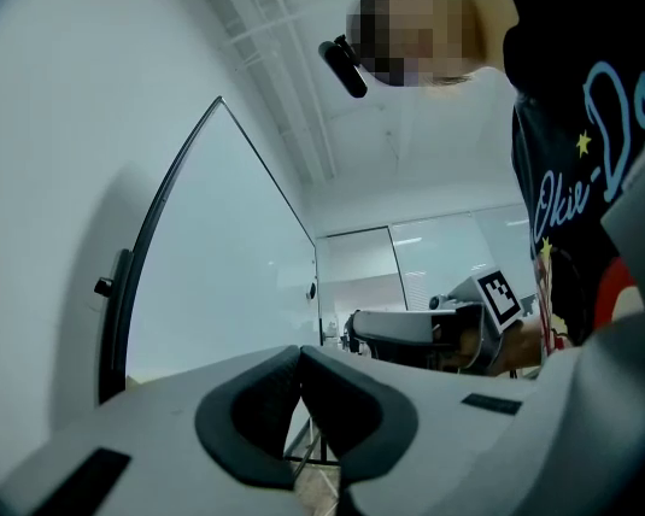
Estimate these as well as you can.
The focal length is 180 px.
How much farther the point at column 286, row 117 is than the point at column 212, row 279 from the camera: 165.7 centimetres.
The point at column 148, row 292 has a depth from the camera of 20.2 centimetres.
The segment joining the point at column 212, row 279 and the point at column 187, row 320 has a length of 10.9 centimetres.
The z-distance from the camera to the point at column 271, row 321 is 59.5 centimetres.
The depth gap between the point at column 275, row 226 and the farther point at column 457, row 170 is 192.1 centimetres.
